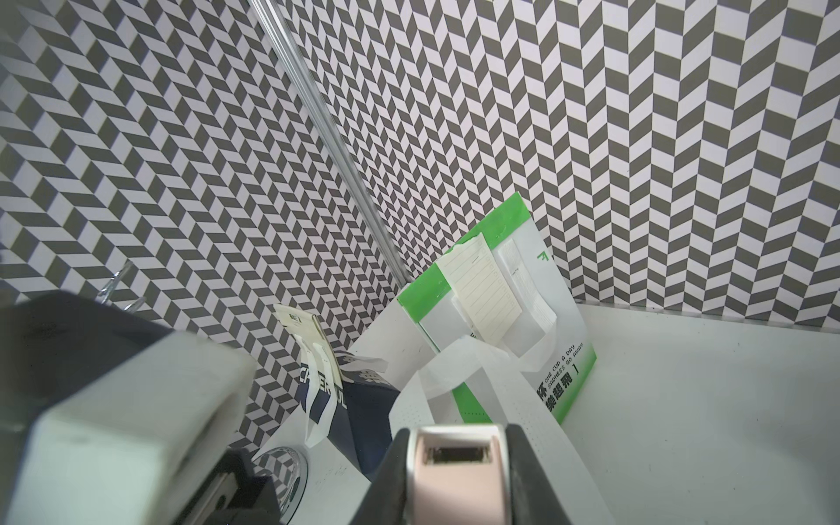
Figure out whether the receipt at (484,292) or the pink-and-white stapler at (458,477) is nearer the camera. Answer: the pink-and-white stapler
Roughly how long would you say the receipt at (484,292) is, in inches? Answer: 4.5 inches
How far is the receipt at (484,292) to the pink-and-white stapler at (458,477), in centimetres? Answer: 28.1 centimetres
